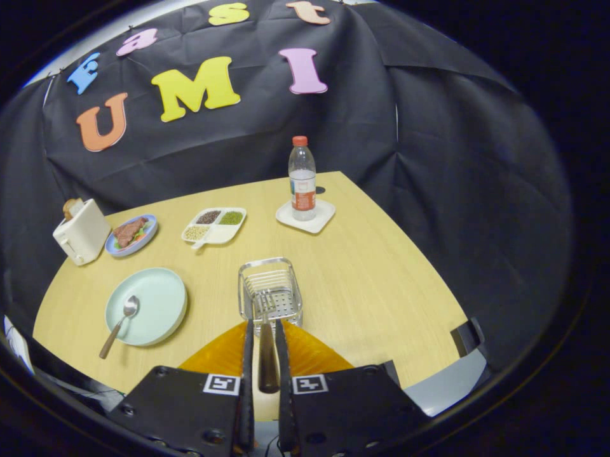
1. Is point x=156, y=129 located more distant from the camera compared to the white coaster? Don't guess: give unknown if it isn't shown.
yes
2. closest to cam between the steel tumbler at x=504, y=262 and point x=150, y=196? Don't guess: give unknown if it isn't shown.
unknown
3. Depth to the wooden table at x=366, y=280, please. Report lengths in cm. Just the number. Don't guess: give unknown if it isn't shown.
36.7
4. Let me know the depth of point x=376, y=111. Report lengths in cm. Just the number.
78.4
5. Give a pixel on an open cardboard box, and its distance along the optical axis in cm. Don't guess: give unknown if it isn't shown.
unknown
